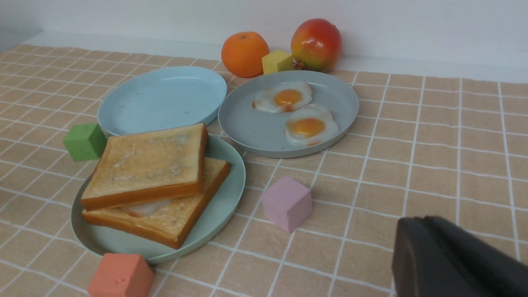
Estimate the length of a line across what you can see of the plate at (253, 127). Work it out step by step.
True span ≈ 18.2 cm
Edge pixels: (219, 124), (359, 104)
Span in the image = √((359 - 219)² + (124 - 104)²) = 141 px
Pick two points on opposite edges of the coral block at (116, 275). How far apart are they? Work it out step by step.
True span ≈ 4.9 cm
Edge pixels: (94, 275), (154, 275)
Span in the image = 154 - 94 = 60 px
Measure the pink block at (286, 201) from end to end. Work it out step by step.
True span ≈ 4.8 cm
Edge pixels: (270, 185), (305, 220)
Span in the image = √((305 - 270)² + (220 - 185)²) = 49 px
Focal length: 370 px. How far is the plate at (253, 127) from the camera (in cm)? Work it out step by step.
Distance from the camera = focal length · true span / span in the image = 370 · 18.2 / 141 = 47.8 cm
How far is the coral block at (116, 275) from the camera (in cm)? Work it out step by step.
Distance from the camera = focal length · true span / span in the image = 370 · 4.9 / 60 = 30.2 cm
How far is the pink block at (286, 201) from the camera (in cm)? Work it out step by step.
Distance from the camera = focal length · true span / span in the image = 370 · 4.8 / 49 = 36.2 cm
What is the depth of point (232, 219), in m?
0.382
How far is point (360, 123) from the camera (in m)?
0.479
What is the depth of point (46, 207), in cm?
42.8
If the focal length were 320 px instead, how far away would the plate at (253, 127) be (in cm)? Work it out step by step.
Distance from the camera = focal length · true span / span in the image = 320 · 18.2 / 141 = 41.3 cm
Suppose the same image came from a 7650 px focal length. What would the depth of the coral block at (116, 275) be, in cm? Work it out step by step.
Distance from the camera = focal length · true span / span in the image = 7650 · 4.9 / 60 = 624.8 cm
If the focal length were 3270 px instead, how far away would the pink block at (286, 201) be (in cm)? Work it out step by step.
Distance from the camera = focal length · true span / span in the image = 3270 · 4.8 / 49 = 320.3 cm
